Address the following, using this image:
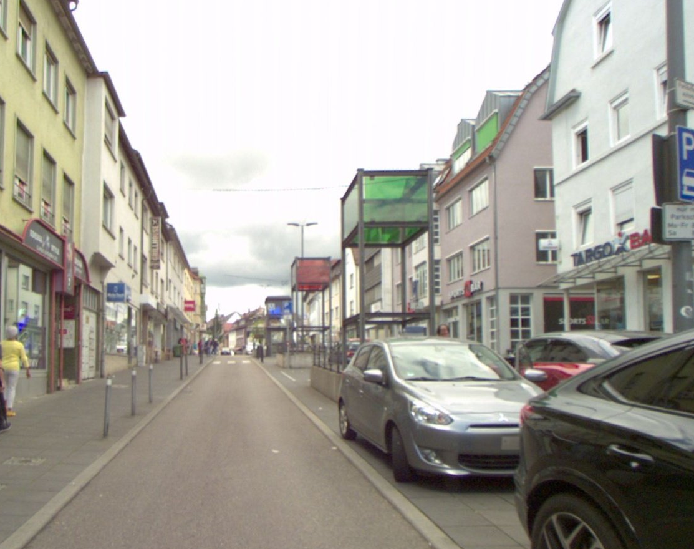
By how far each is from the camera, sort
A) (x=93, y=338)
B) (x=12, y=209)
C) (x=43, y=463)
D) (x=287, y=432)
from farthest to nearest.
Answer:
(x=93, y=338)
(x=12, y=209)
(x=287, y=432)
(x=43, y=463)

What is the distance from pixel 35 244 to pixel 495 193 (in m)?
22.9

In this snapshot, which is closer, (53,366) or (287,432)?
(287,432)

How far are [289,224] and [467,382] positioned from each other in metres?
27.4

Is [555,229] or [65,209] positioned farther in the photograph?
[555,229]

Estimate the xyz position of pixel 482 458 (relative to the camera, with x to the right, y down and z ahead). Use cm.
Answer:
(109, 158, 504)

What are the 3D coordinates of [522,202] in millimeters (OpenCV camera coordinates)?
(7693, -3154, 29398)

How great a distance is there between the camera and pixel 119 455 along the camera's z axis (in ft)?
24.5

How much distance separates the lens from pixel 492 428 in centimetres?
550

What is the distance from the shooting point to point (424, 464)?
5385mm

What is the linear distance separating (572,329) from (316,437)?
74.0 ft

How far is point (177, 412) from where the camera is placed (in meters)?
12.2

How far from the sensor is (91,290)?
17.5 metres

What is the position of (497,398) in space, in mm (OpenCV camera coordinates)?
(1474, 1299, 6199)

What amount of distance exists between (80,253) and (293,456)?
1139 cm

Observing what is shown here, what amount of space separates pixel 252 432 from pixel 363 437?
3.24 m

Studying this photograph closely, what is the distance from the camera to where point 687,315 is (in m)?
18.0

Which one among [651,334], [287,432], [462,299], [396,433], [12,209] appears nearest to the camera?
[396,433]

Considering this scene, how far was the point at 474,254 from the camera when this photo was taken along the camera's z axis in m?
32.1

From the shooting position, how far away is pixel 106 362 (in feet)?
61.5

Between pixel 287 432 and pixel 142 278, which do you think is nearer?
pixel 287 432

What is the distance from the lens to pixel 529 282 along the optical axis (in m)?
28.9

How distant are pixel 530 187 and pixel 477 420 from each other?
25.5 m
